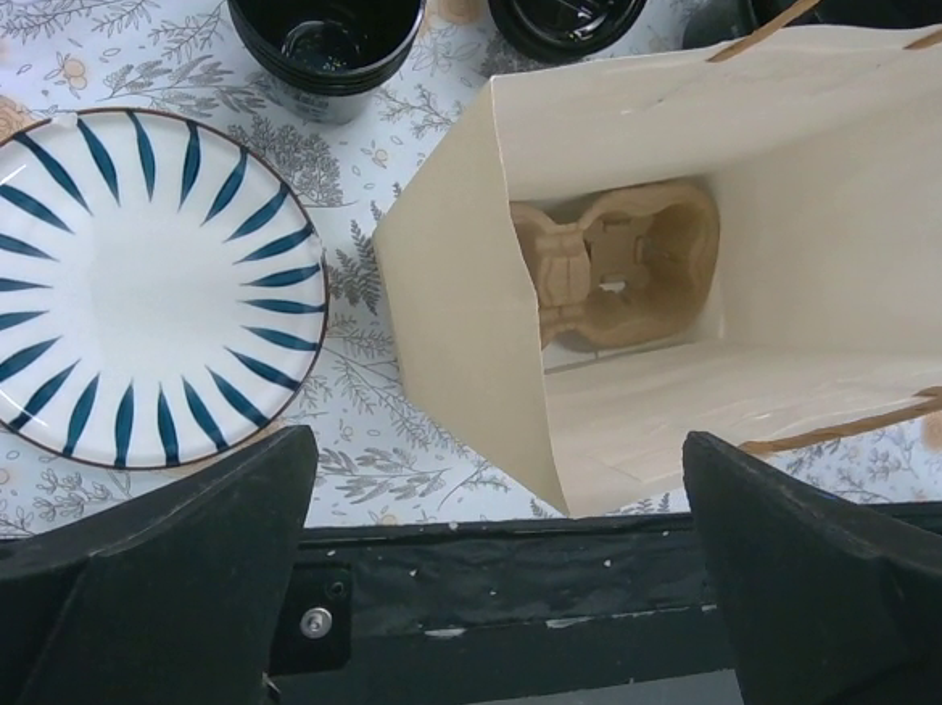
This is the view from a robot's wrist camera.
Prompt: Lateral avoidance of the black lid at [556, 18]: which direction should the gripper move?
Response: Left

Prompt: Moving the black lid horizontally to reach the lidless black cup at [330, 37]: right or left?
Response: Left

